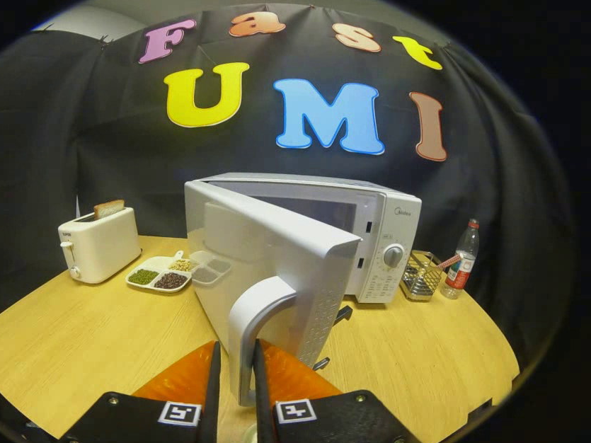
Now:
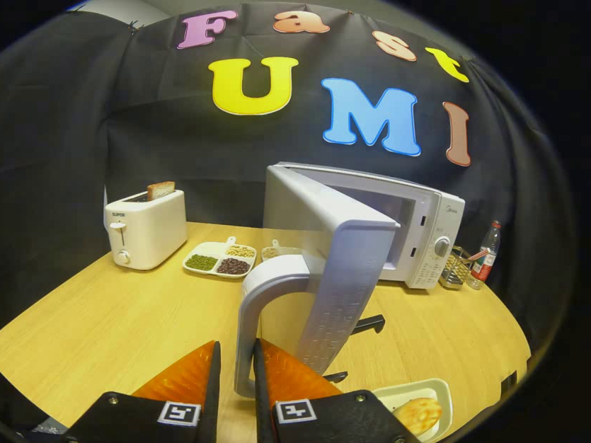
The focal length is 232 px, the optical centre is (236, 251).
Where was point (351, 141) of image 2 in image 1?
[306, 144]
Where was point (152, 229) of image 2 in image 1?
[96, 247]
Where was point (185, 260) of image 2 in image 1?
[130, 274]
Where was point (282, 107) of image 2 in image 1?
[231, 115]
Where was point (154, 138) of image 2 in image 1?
[117, 155]
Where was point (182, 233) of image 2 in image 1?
[134, 248]
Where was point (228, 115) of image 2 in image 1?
[181, 128]
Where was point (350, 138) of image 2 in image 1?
[305, 141]
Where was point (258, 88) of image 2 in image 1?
[209, 98]
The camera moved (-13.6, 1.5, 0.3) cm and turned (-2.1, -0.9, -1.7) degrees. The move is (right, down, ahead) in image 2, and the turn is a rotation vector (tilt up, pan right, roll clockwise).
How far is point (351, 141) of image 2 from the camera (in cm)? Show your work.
In image 1: (306, 144)
Lens distortion: too large to triangulate
Depth by eye ≈ 61.2 cm
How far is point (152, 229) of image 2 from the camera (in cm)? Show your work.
In image 1: (96, 247)
Lens distortion: too large to triangulate
Depth by eye ≈ 47.7 cm
